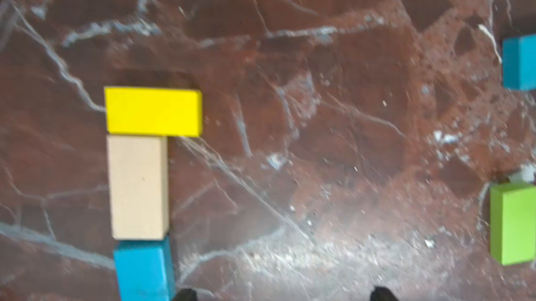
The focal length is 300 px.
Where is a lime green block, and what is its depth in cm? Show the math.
Pixel: (515, 196)
Endpoints: (514, 182), (514, 263)
Size in pixels = 263 − 182 = 81 px
Real size ≈ 5.4 cm
Depth = focal length × real size / size in pixels = 300 × 5.4 / 81 = 20.0 cm
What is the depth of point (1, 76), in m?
0.174
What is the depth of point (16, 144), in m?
0.182
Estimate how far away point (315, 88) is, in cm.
18.9
